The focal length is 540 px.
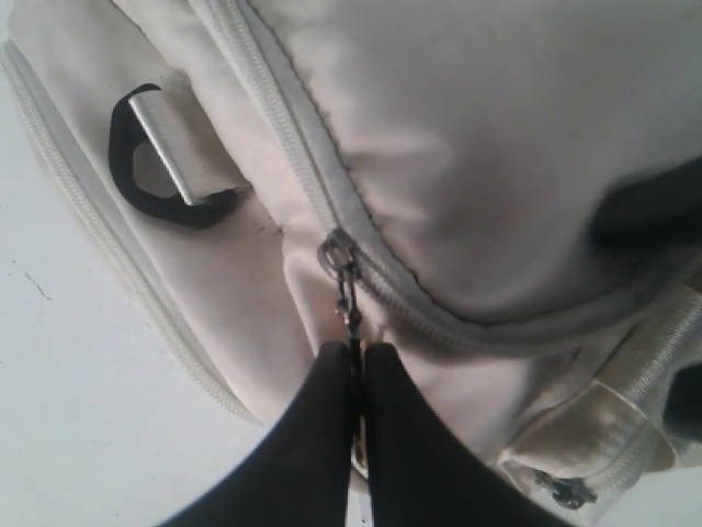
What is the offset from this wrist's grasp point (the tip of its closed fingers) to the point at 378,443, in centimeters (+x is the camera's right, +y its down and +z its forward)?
(0.3, -0.1, -3.8)

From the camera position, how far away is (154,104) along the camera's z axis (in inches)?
6.54

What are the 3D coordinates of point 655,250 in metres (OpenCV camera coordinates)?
(0.076, 0.003, 0.135)

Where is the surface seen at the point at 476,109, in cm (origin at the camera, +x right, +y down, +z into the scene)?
(3.2, -3.3, 13.7)

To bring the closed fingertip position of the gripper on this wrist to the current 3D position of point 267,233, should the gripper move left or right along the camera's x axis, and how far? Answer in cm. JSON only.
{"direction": "left", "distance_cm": 2.8}

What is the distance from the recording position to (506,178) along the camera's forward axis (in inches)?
5.38

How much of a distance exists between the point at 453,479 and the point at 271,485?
0.075ft

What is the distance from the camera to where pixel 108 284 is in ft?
1.220

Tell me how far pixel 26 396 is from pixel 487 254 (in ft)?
1.186

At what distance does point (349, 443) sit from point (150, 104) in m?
0.119

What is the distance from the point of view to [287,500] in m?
0.064

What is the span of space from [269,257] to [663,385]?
0.119 metres

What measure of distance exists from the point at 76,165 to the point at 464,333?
137 millimetres

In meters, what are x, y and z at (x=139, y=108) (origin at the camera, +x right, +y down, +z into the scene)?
(-0.063, -0.039, 0.163)

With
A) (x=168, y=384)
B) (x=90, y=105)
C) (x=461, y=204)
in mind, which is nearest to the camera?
(x=461, y=204)

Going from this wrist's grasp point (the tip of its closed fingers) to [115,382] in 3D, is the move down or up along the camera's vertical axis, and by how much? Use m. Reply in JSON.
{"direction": "down", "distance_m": 0.063}

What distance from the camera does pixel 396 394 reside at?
0.304 ft

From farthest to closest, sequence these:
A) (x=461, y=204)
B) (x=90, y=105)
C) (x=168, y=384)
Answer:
(x=168, y=384) → (x=90, y=105) → (x=461, y=204)

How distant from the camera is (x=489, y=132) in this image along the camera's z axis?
0.448 feet

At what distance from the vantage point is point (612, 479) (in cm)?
14.6

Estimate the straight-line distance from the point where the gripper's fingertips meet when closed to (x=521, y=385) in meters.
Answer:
0.047

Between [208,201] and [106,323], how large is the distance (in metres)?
0.244

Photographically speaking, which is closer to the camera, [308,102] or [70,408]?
[308,102]

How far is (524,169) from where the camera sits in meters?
0.137

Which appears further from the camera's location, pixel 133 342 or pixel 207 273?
pixel 133 342

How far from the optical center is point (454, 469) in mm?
72

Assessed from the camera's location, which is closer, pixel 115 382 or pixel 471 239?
pixel 471 239
